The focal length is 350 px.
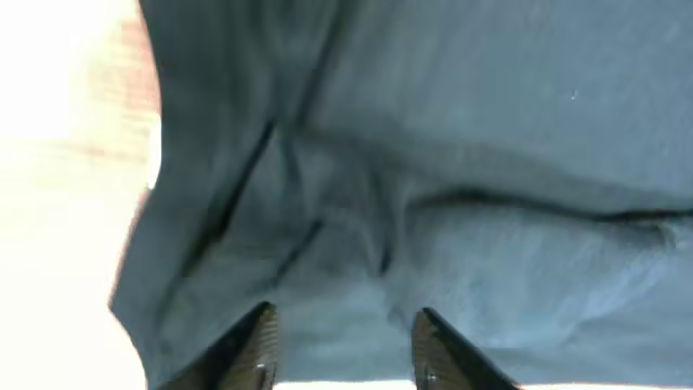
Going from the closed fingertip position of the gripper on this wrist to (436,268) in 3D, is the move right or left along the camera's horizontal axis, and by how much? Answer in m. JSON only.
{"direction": "right", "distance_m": 0.042}

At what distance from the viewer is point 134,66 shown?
125 mm

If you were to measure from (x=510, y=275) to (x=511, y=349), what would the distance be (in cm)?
5.9

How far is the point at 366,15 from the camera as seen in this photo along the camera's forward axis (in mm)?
124

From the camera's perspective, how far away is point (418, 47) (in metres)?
0.130

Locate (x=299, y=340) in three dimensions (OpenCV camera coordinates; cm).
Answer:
(-2.5, 7.4, 18.0)

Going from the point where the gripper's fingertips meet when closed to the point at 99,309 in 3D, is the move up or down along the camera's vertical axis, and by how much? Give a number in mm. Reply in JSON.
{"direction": "down", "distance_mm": 21}

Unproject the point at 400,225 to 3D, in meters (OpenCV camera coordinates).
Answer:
(0.023, 0.013, 0.156)

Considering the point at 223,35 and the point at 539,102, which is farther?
the point at 539,102

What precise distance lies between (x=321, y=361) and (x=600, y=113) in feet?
0.589

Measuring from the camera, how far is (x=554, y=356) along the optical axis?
207mm

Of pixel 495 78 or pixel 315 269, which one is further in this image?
pixel 315 269

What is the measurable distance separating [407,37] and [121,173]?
0.408 ft

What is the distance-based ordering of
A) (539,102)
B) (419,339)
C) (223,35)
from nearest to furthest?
(419,339)
(223,35)
(539,102)

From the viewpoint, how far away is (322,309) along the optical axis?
17.3 centimetres

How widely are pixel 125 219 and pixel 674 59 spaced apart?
0.775 ft

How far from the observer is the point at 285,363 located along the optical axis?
186mm

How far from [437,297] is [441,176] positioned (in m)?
0.061

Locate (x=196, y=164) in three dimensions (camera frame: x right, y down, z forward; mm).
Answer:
(-62, -13, 142)

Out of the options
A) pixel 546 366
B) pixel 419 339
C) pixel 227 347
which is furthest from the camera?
pixel 546 366

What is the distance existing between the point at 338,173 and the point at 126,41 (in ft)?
0.293

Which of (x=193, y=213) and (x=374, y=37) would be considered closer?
(x=374, y=37)

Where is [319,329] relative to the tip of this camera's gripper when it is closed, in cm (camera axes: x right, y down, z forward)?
(-1.4, 3.4, 8.3)

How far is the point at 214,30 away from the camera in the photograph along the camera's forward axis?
12.2cm

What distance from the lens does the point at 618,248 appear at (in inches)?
6.74

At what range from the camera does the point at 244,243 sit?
15.5 centimetres

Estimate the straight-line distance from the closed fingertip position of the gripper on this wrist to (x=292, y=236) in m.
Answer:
0.067
